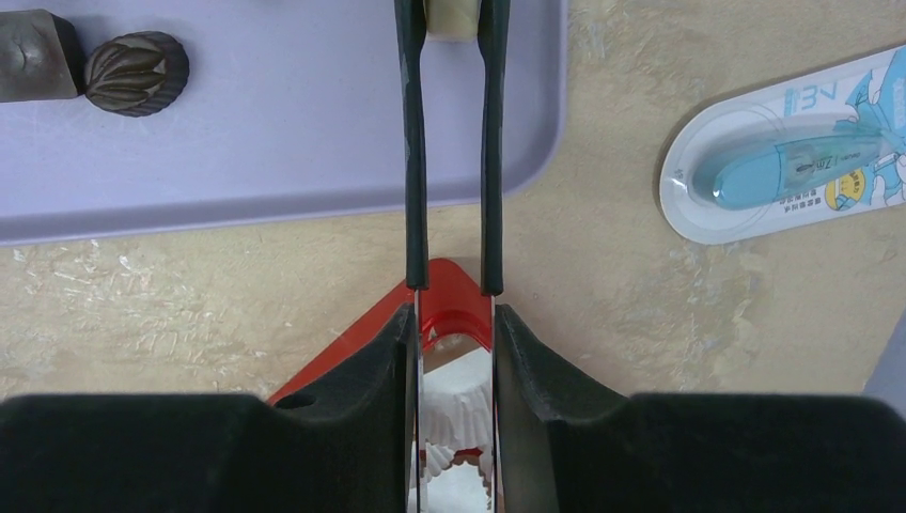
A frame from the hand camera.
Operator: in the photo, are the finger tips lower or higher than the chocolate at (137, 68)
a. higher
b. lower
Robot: b. lower
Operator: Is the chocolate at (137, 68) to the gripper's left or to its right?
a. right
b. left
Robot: b. left
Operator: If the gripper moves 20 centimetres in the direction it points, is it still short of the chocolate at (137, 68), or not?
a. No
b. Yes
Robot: a. No
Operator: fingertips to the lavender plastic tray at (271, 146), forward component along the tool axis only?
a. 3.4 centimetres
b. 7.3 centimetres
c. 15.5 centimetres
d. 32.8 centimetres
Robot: b. 7.3 centimetres
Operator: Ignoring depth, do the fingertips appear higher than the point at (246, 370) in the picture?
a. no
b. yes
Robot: b. yes
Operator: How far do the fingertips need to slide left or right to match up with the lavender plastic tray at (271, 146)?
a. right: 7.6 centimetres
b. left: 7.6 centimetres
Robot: b. left: 7.6 centimetres
